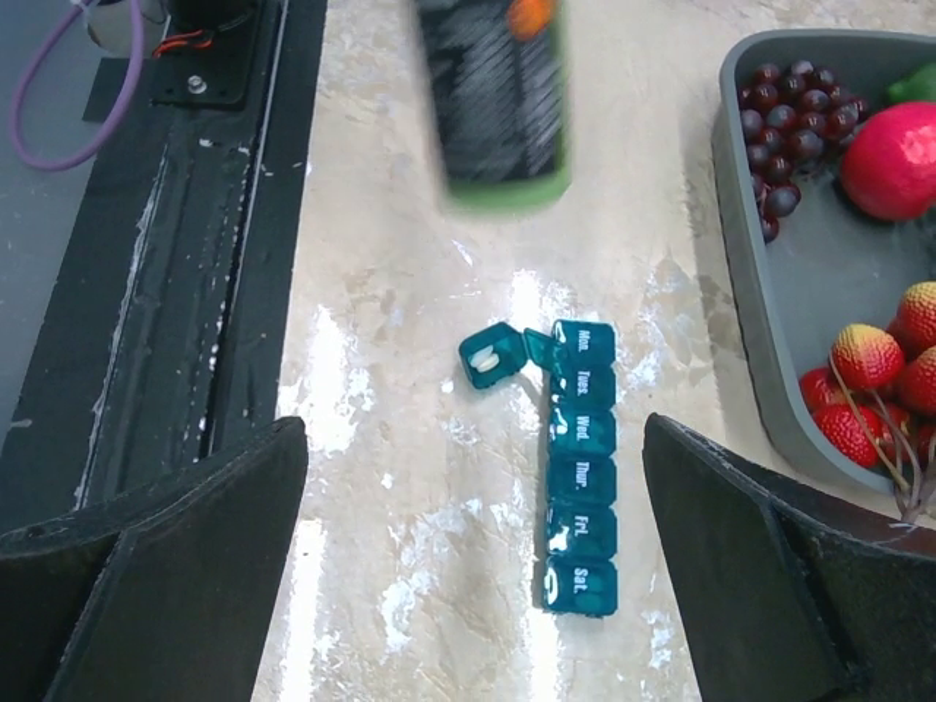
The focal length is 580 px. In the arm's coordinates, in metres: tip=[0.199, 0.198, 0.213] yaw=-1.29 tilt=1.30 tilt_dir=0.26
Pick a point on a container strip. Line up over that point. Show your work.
Container strip: pixel (581, 465)
Spot straight below the gripper: (456, 532)
Error right in the picture: about 0.071 m
Error up in the picture: about 0.034 m
Picture right, in the arm's axes = (cos(yaw), sin(yaw)) = (cos(-1.29), sin(-1.29)) = (0.277, -0.961)
Picture up, in the arm's axes = (-sin(yaw), cos(yaw)) = (0.961, 0.277)
Move = error right * picture right + error up * picture up = 0.071 * (0.277, -0.961) + 0.034 * (0.961, 0.277) = (0.052, -0.059) m
Goal = tip + move = (0.199, 0.198) + (0.052, -0.059) = (0.251, 0.139) m
Length of the move = sqrt(0.052^2 + (-0.059)^2) = 0.079 m
Lined up before moving (within 0.02 m)? 0.079 >= 0.02, so no
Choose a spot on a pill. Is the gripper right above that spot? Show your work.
Pill: pixel (480, 354)
Spot straight below the gripper: (456, 532)
Error right in the picture: about 0.013 m
Error up in the picture: about 0.101 m
Picture right, in the arm's axes = (cos(yaw), sin(yaw)) = (cos(-1.29), sin(-1.29)) = (0.277, -0.961)
Picture up, in the arm's axes = (-sin(yaw), cos(yaw)) = (0.961, 0.277)
Move = error right * picture right + error up * picture up = 0.013 * (0.277, -0.961) + 0.101 * (0.961, 0.277) = (0.101, 0.015) m
Goal = tip + move = (0.199, 0.198) + (0.101, 0.015) = (0.300, 0.213) m
Length of the move = sqrt(0.101^2 + 0.015^2) = 0.102 m
Lined up (within 0.02 m)? 0.102 >= 0.02, so no
